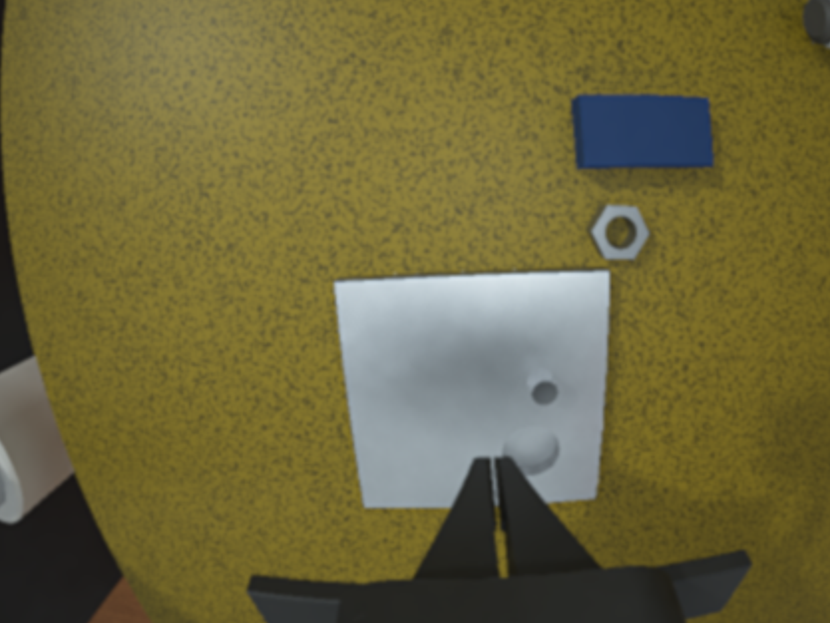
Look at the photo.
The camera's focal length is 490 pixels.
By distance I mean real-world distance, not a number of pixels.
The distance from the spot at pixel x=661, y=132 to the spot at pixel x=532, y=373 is 10.1 centimeters.
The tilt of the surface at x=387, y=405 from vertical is 90 deg.
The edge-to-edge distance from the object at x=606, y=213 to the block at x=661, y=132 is 1.3 centimeters.
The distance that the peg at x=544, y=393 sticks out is 1.3 centimeters.
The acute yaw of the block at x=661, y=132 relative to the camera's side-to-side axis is 6 deg.
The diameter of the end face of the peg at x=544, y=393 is 1.0 centimeters.
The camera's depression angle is 75 deg.
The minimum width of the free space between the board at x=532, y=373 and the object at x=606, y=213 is 0.5 centimeters.
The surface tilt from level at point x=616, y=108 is 0 deg.
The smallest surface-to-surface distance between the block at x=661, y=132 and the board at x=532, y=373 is 3.7 centimeters.
